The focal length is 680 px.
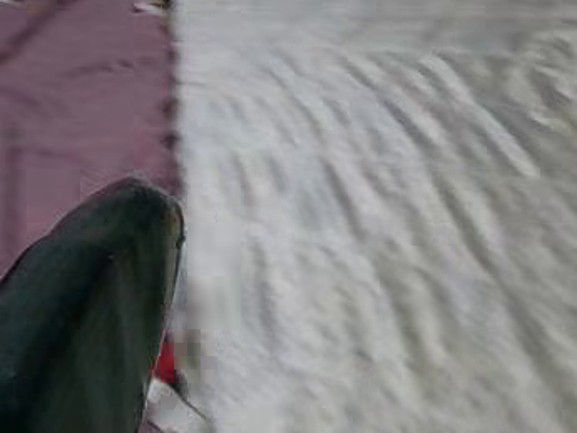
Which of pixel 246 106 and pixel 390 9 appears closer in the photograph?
pixel 246 106

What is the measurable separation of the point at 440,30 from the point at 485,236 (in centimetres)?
34.0

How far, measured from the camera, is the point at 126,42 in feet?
2.662

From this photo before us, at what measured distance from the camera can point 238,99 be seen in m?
0.685

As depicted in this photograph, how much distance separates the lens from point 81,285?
7.1cm

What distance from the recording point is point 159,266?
95 millimetres

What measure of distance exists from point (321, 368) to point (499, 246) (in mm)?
141

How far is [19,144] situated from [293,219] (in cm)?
31.2

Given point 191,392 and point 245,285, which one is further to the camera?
point 245,285

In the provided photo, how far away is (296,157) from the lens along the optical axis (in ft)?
1.878

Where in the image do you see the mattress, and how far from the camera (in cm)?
[484, 131], 54.1 cm

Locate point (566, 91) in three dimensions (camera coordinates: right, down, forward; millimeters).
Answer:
(238, -107, 561)

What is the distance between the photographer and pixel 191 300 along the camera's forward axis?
462 millimetres

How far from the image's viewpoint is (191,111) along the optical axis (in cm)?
68.6

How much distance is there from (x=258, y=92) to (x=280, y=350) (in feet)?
1.131

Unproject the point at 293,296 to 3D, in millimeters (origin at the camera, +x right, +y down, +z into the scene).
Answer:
(4, 51, 441)

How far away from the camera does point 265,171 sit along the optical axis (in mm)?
567

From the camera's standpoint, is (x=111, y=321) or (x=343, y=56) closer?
(x=111, y=321)
